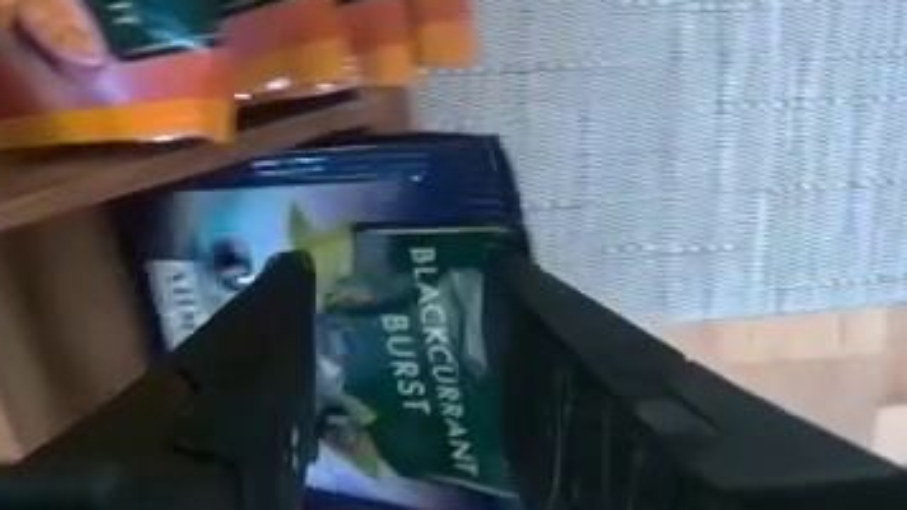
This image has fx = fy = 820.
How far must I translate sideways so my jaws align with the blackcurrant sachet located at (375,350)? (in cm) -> left: 0.4
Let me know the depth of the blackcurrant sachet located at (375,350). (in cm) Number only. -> 11.5
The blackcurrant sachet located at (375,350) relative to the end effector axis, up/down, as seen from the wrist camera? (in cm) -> down: 1.0
